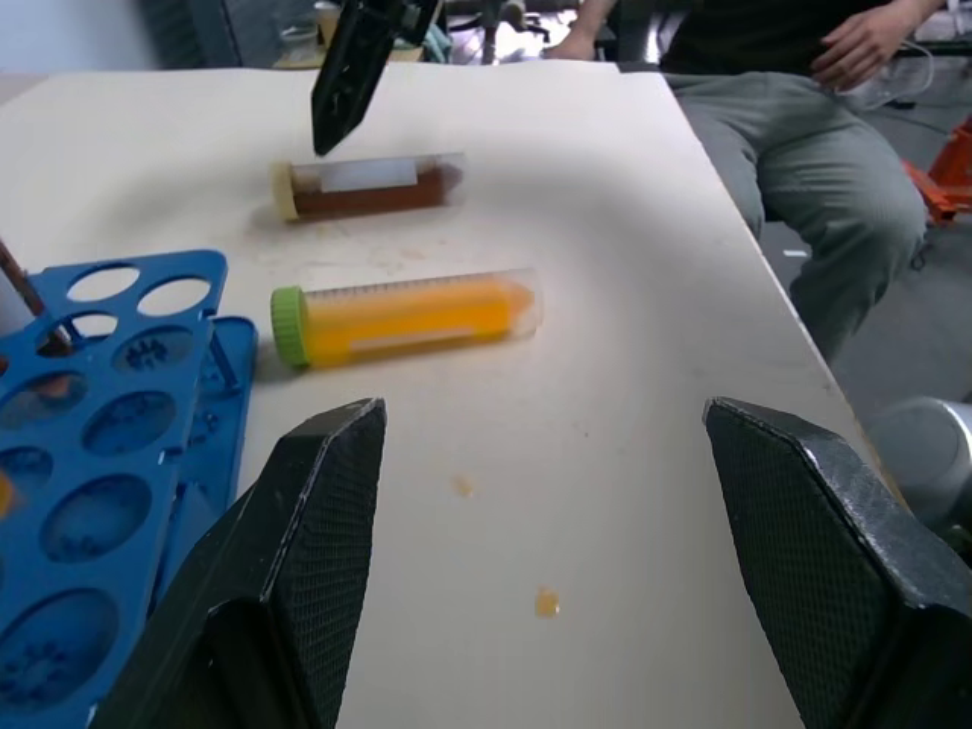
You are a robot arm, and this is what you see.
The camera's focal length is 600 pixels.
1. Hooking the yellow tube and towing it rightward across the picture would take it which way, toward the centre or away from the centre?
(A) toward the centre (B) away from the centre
(A)
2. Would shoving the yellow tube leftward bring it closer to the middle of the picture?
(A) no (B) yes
(A)
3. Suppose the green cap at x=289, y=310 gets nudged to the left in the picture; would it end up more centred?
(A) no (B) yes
(A)
